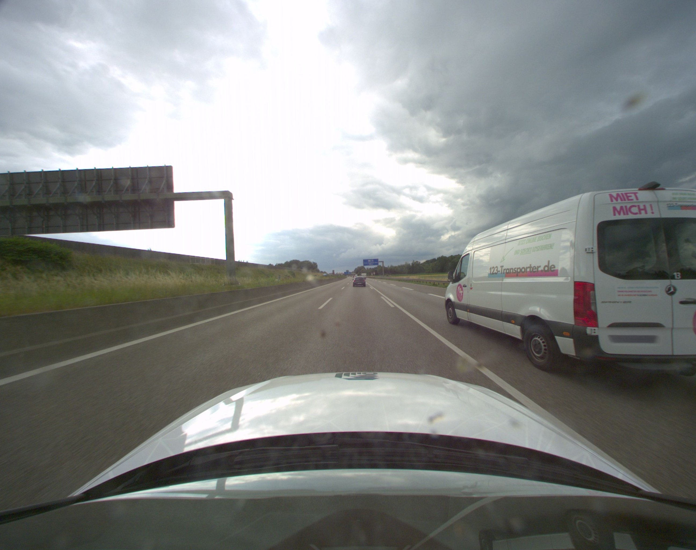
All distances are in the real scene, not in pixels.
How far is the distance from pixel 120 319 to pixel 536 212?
977 centimetres

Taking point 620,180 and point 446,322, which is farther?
point 446,322

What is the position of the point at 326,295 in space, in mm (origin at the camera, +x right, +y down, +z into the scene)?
(-2102, 1722, 21131)

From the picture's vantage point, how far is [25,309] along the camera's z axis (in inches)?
207

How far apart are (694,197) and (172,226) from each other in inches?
865

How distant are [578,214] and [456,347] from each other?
121 inches

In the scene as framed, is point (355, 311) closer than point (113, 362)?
No

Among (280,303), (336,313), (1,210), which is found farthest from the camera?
(1,210)

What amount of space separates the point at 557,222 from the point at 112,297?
1036cm

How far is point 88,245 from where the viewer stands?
37.3m

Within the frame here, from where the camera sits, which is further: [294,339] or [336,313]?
[336,313]

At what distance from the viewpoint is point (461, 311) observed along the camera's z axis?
7.23m

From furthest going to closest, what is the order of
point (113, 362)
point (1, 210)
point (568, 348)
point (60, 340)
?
point (1, 210) > point (60, 340) > point (113, 362) > point (568, 348)

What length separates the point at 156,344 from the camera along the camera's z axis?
20.0 feet

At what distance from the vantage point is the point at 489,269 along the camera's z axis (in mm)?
5717

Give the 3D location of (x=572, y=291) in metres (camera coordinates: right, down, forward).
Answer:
(2.94, 0.23, 3.49)

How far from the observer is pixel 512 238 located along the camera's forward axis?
4.97 meters

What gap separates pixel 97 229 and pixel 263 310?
50.4 ft

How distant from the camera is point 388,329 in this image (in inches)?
286

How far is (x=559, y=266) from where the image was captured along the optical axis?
151 inches

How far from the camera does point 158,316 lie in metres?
8.11

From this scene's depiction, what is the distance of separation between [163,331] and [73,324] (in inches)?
80.8

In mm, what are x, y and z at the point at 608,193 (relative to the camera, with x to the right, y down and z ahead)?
(3071, -946, 3126)
